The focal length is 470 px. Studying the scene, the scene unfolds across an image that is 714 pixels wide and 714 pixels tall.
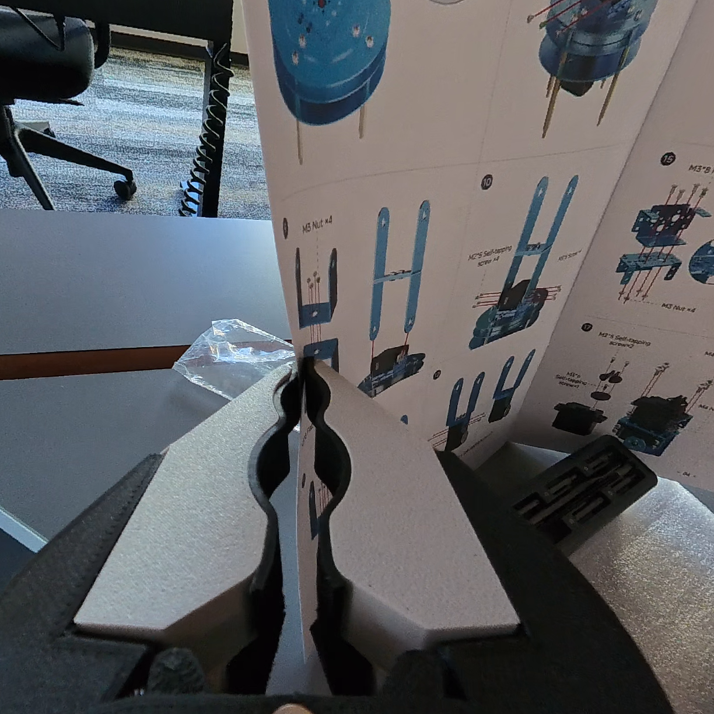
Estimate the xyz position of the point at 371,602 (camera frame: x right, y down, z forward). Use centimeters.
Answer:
(0.2, 3.5, 6.5)

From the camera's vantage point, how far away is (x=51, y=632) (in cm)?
5.6

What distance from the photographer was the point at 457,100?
5.56 inches

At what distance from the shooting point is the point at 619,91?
195 millimetres

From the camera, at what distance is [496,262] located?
0.192 metres

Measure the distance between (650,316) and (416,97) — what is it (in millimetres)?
194

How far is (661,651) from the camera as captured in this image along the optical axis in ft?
0.823

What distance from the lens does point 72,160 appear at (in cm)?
143.9

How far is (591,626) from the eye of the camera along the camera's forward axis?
0.065 m

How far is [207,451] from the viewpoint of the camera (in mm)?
92

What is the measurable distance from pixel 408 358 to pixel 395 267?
4.1cm

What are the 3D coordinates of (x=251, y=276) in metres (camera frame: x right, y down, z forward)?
(-0.081, -0.057, 0.345)

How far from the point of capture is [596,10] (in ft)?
0.538

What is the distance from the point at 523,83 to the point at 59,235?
1.055 ft

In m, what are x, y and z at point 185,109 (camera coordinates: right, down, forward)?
(-0.816, -1.119, 2.218)
